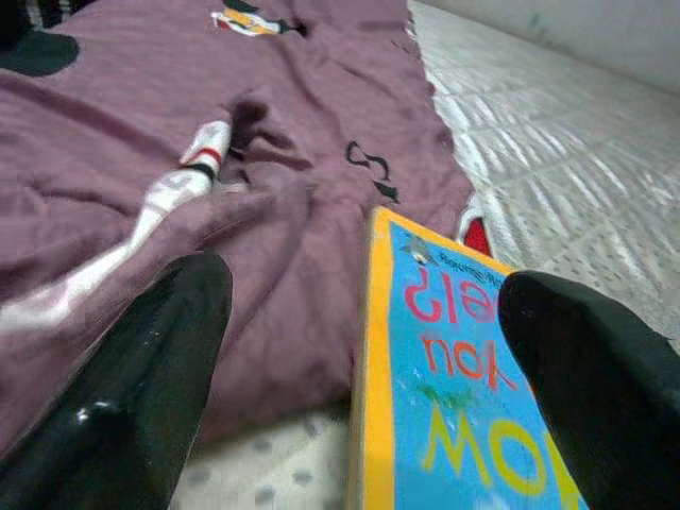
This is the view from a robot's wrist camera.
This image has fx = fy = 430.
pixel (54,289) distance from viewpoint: 12.9 cm
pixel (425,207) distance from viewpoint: 32.0 cm
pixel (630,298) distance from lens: 37.2 cm
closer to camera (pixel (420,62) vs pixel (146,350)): Pixel (146,350)
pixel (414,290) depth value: 23.1 cm
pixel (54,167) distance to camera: 22.0 cm
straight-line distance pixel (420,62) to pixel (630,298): 43.8 cm
